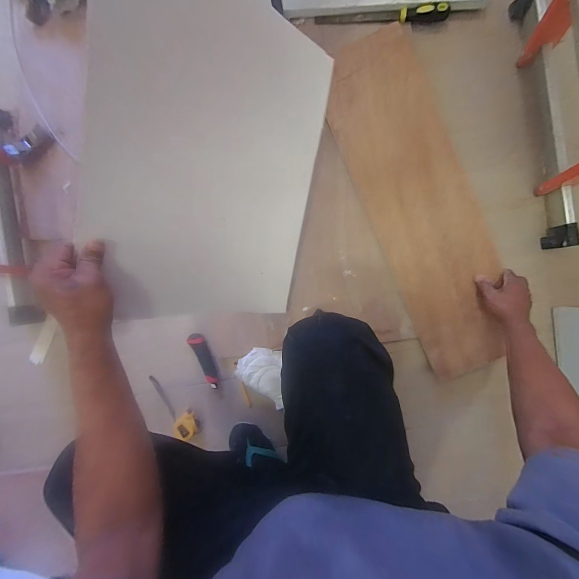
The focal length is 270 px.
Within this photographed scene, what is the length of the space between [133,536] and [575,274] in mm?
949

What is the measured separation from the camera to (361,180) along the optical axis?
2.159ft

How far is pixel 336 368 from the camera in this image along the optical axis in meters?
0.35

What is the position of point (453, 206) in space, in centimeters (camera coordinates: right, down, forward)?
(38.2, -19.3, 63.4)

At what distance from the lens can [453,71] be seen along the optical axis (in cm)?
65.2

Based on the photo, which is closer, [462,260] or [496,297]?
[496,297]

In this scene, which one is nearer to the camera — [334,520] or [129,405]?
[334,520]

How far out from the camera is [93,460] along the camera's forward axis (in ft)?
1.02

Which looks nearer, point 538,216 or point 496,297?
point 496,297

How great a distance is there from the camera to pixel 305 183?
560mm

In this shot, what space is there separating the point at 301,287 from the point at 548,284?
60.7 cm

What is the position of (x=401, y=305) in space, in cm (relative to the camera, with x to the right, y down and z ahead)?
(27.3, 3.8, 66.2)

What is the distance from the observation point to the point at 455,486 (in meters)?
0.64

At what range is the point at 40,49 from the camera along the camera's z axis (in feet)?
2.36

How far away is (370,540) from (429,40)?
37.22 inches

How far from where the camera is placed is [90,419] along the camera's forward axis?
0.32 m

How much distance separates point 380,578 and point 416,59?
91.2 cm

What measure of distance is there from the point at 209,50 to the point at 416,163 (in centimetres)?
48.9

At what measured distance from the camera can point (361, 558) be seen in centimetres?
23.3

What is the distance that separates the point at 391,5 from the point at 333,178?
0.43 meters

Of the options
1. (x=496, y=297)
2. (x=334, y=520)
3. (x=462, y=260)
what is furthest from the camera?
(x=462, y=260)

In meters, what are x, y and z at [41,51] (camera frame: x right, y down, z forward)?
(-0.653, -0.628, 0.717)

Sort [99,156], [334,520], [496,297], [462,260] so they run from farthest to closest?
[462,260]
[496,297]
[99,156]
[334,520]
